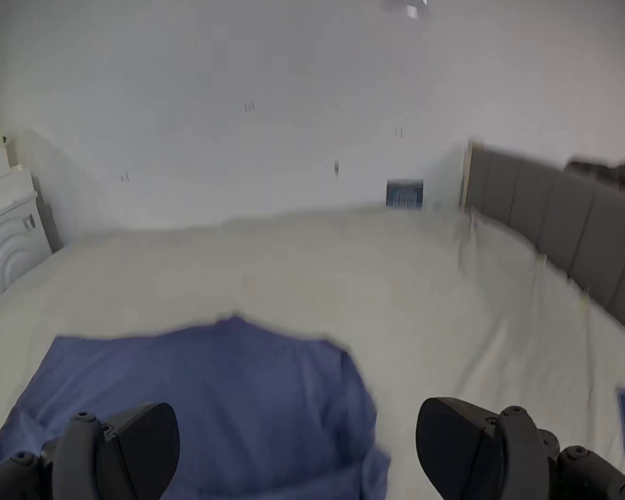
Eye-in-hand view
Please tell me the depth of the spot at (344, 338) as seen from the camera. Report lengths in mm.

I'd say 423 mm.

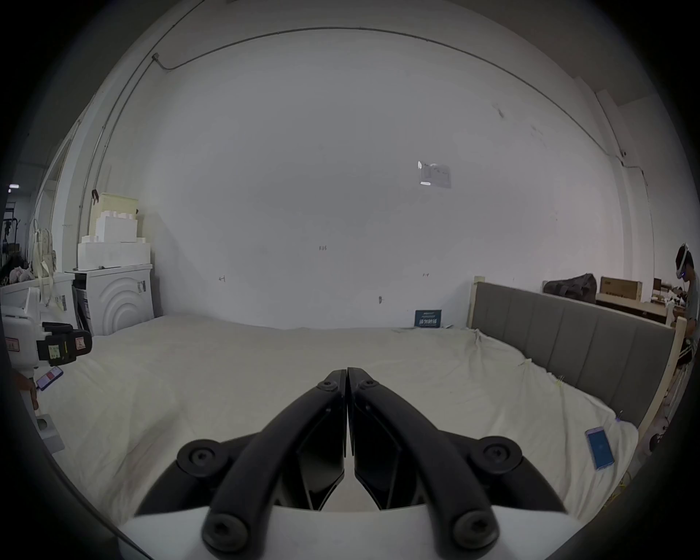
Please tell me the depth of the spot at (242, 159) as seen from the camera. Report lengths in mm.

I'd say 1076 mm.

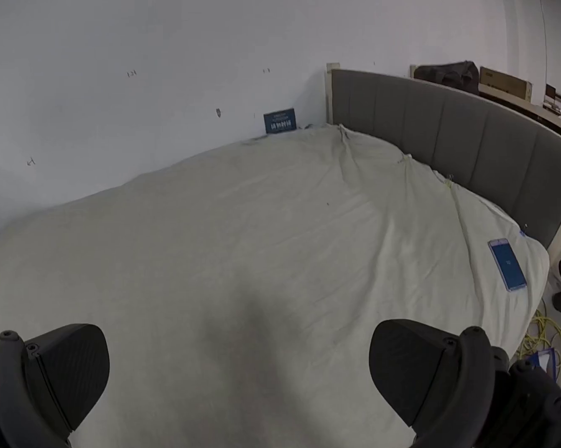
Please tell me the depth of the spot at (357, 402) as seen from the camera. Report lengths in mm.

I'd say 296 mm.

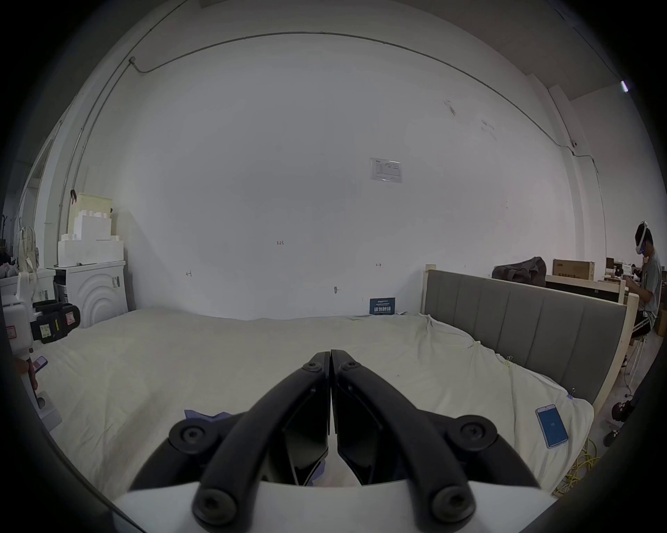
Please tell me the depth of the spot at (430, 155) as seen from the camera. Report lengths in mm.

I'd say 1232 mm.

